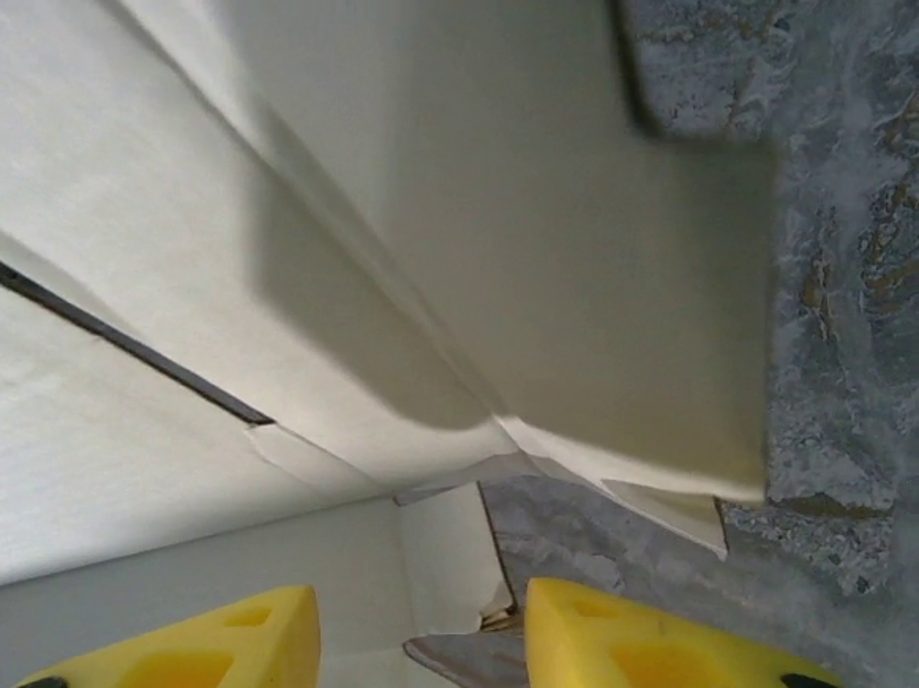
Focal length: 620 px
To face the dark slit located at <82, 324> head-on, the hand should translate 4.0cm left and 4.7cm up.
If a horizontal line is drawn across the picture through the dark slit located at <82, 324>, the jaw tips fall below it.
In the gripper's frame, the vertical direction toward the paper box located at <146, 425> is up.
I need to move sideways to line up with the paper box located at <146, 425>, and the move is 4.2cm left.
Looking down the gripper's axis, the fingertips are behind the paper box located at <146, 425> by 1.3cm.
